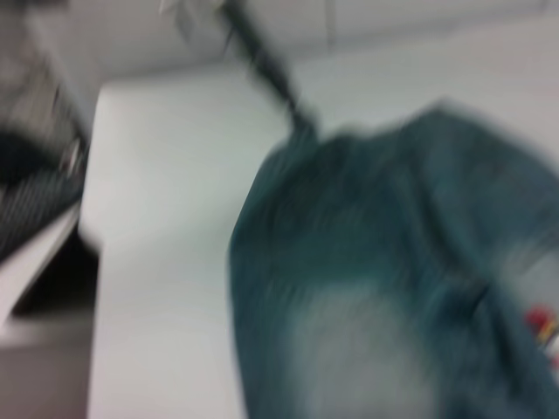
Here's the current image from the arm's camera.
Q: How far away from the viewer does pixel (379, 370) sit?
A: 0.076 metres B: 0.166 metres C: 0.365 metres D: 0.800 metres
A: C
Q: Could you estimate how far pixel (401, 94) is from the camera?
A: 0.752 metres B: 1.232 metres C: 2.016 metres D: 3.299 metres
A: A
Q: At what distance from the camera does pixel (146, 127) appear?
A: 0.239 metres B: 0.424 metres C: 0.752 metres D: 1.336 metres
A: C
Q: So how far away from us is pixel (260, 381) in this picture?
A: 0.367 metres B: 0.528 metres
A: A
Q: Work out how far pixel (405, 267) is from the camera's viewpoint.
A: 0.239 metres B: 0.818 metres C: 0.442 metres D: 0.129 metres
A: C
